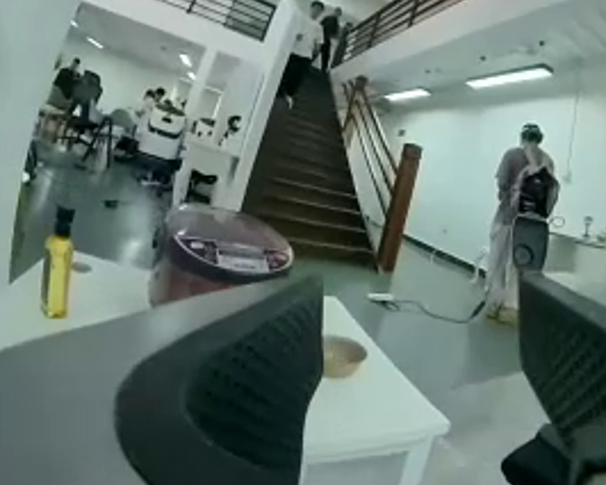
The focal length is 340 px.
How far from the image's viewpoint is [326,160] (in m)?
4.50

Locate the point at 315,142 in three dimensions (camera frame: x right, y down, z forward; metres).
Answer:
(0.134, -1.357, 4.702)

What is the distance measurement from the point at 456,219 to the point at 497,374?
2.76 meters

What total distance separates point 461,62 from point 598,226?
241.5 cm

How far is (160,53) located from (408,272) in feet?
21.91

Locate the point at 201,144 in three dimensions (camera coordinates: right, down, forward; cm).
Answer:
(-87.7, -77.1, 292.2)

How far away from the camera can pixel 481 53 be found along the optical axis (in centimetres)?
277.2

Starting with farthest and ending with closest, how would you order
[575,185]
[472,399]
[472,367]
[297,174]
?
[297,174] → [575,185] → [472,367] → [472,399]

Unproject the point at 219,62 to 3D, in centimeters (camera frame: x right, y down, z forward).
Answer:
(-181.6, -334.7, 632.0)

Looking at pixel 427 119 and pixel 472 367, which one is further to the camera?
pixel 427 119

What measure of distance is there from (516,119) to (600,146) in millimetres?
1196

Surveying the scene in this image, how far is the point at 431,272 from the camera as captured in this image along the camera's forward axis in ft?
12.06

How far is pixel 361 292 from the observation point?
277.4 centimetres

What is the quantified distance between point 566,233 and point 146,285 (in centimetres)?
321.5

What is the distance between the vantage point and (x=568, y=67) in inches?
97.68

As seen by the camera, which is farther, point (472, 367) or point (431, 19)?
point (431, 19)

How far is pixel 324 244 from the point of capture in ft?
11.23

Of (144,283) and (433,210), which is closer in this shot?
(144,283)

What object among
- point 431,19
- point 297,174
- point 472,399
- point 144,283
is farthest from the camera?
point 297,174

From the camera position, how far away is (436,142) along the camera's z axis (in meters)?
4.70

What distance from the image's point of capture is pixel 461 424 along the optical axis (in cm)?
144.0

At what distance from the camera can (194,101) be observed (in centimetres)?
597.2

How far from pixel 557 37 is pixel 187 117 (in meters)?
5.68
